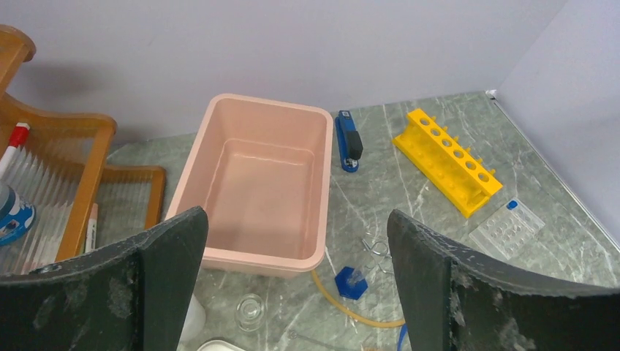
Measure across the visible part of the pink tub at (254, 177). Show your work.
True size ≈ 21.2 cm
Edge pixels: (181, 176), (328, 195)
Size in pixels = √((328 − 181)² + (195 − 176)²) = 148 px
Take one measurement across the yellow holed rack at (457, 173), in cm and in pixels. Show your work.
True size ≈ 22.4 cm
Edge pixels: (409, 121), (487, 201)
Size in pixels = √((487 − 409)² + (201 − 121)²) = 112 px
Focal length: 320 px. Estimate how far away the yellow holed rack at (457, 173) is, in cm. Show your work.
Depth = focal length × true size / size in pixels = 320 × 22.4 / 112 = 64.0 cm
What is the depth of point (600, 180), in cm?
71.2
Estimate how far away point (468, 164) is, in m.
0.614
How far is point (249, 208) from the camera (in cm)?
59.4
